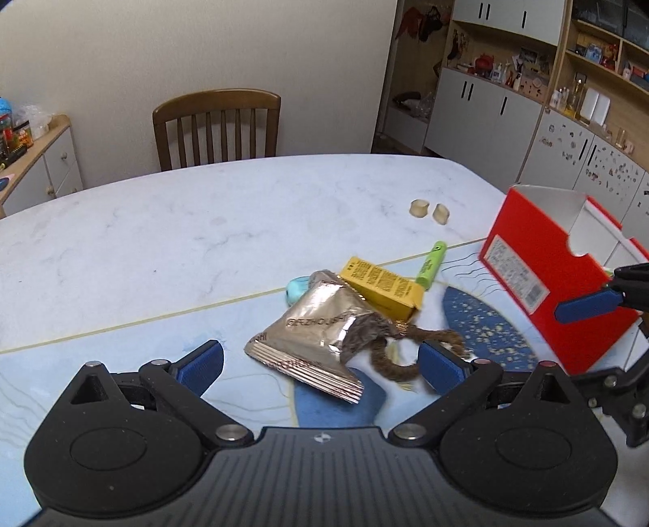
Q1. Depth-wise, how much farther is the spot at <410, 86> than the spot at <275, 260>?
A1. around 2.30 metres

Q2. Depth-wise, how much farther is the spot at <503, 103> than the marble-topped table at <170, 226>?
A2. around 1.34 metres

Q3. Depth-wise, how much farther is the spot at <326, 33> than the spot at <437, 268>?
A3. around 0.61 metres

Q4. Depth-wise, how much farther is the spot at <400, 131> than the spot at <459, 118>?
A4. around 0.69 metres

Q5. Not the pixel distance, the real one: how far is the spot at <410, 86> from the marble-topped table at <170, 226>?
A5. around 3.12 metres

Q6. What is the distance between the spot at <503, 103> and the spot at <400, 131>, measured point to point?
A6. around 1.23 metres

